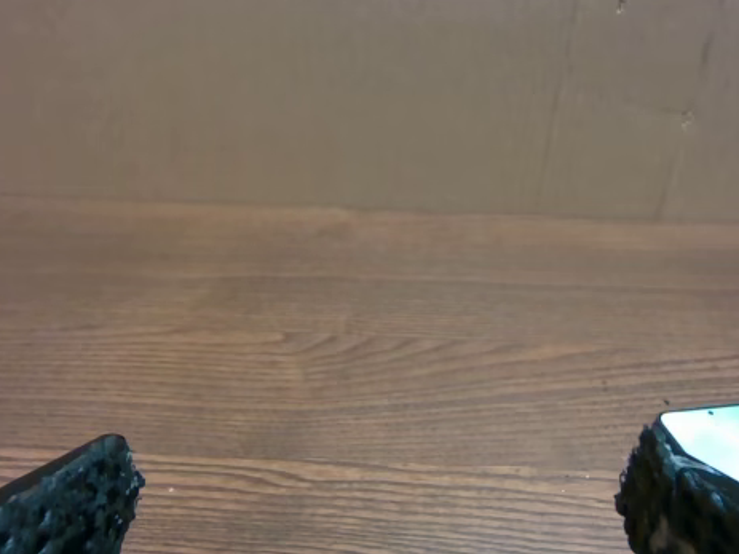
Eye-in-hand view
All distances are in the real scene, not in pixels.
Question: Between the point at (420,521) and the point at (184,136), what's the distance?
Answer: 49.2 centimetres

Question: How far does the point at (736,369) lie from the point of view of this shot?
Answer: 36.8 centimetres

Question: Compute the norm of the vector from the point at (107,454) to the point at (391,229).
Answer: 49.7 centimetres

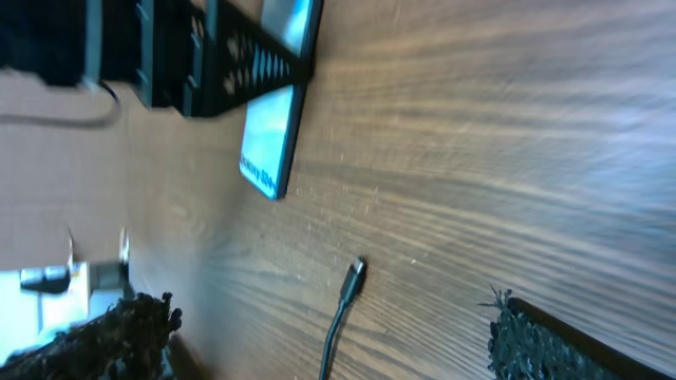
Question: Between the point at (583,49) and the point at (643,336), what's the distance?
Answer: 9.9 centimetres

Question: How far does the point at (211,301) lie from the point of view of this shot?
Answer: 41.4 centimetres

Question: Compute the norm of the vector from the point at (398,254) to the point at (609,316).
Answer: 9.4 centimetres

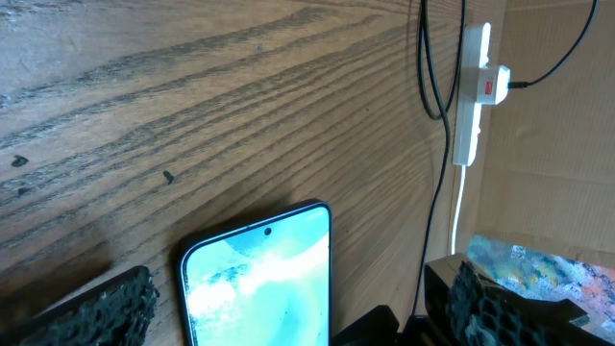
Question: Between the point at (81,205) and the point at (266,304), what's the distance?
Answer: 9.3 centimetres

Question: How far does the point at (81,205) lie from the point of view of this shot?
Answer: 9.2 centimetres

Question: Compute the norm of the vector from the point at (70,38) to the point at (352,150).
Answer: 16.9 centimetres

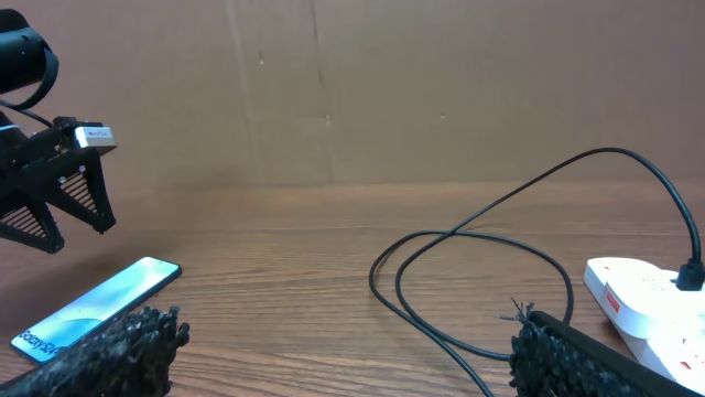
Question: Between the point at (346,135) and the point at (479,186), what's the distance?
Answer: 23.9 centimetres

Question: How far does the point at (479,186) lie from the point of view of this shot?
Answer: 58.7 centimetres

Question: Compute the norm of the vector from the point at (438,280) to the point at (596,62).
Answer: 40.5 centimetres

